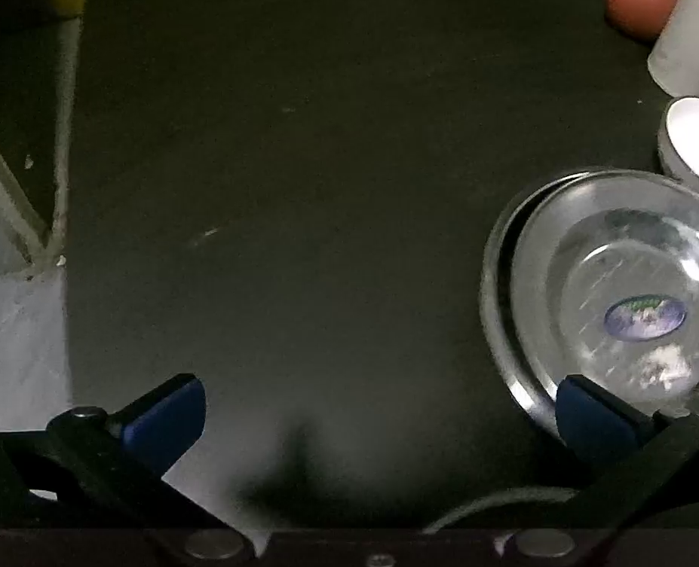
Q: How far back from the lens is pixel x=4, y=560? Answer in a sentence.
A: It's 5.0 cm away.
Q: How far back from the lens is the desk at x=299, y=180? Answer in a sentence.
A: It's 31.0 cm away.
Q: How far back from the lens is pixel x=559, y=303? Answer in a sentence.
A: It's 26.7 cm away.
